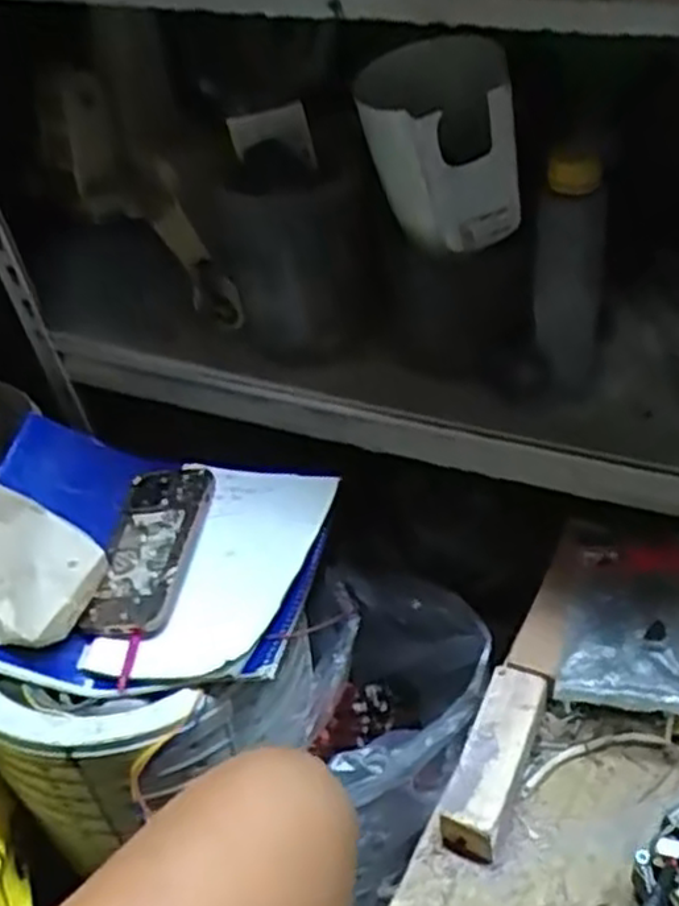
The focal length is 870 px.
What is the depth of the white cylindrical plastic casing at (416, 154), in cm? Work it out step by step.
Endpoints: (439, 36), (439, 253)
Physical size ≈ 17.4 cm
Size in pixels = 253 − 36 = 217 px
Depth = focal length × physical size ÷ size in pixels = 870 × 17.4 ÷ 217 = 69.8 cm
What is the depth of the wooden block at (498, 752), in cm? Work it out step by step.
Endpoints: (522, 669), (457, 854)
Physical size ≈ 13.6 cm
Size in pixels = √((522 − 457)² + (854 − 669)²) = 196 px
Depth = focal length × physical size ÷ size in pixels = 870 × 13.6 ÷ 196 = 60.4 cm
